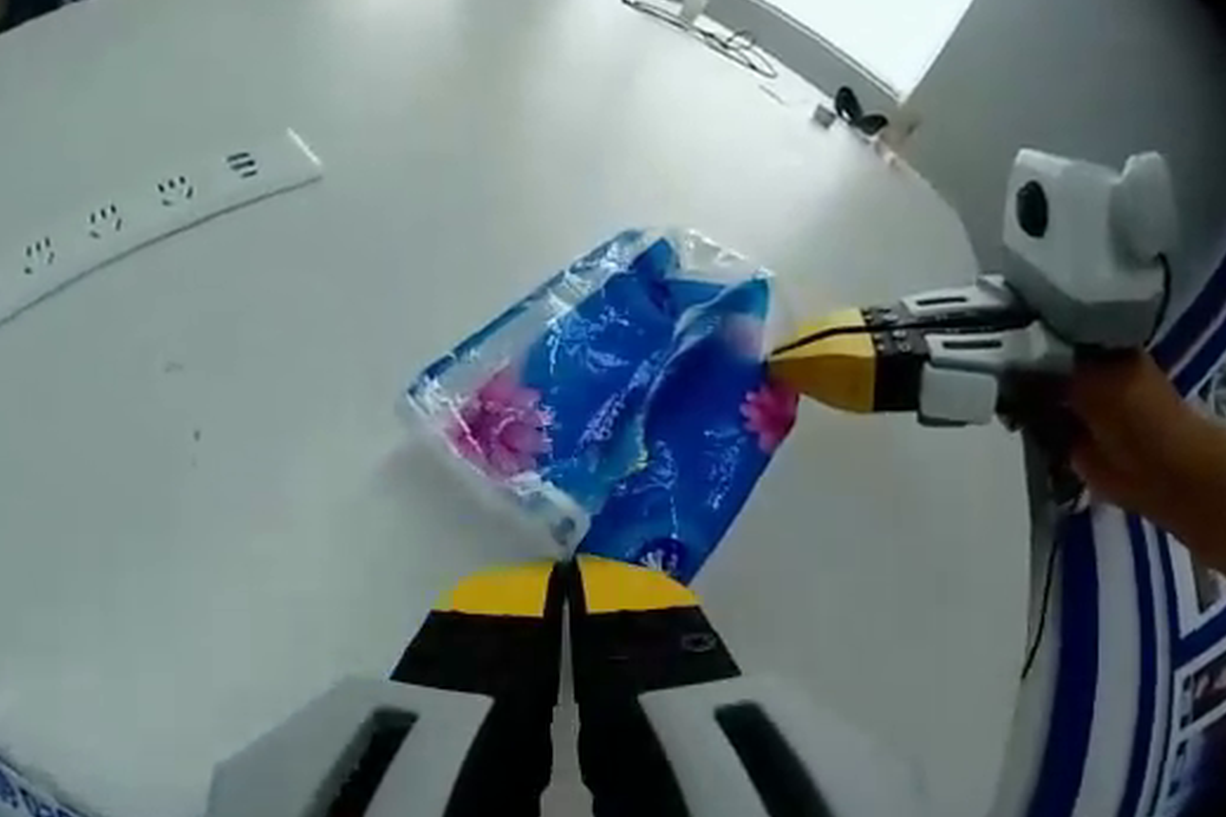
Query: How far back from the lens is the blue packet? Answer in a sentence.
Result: The blue packet appears at a camera distance of 5.8 inches.
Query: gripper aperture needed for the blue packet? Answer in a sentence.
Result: A grasp on the blue packet requires a jaw opening of about 3.9 inches.
